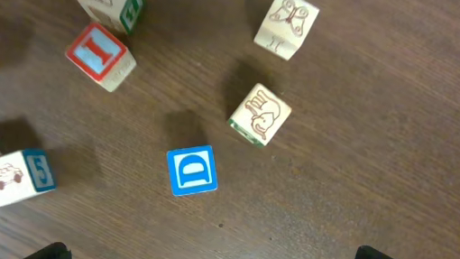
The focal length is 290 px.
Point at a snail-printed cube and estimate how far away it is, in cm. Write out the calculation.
Position in the image: (15, 176)
Edge pixels: (8, 154), (23, 199)
Span in pixels = √((23 − 8)² + (199 − 154)²) = 47 px
Actual span ≈ 3.0 cm
Depth = focal length × actual span / span in pixels = 290 × 3.0 / 47 = 18.5 cm
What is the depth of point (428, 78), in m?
0.234
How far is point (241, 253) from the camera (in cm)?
22.4
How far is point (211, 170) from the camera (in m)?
0.192
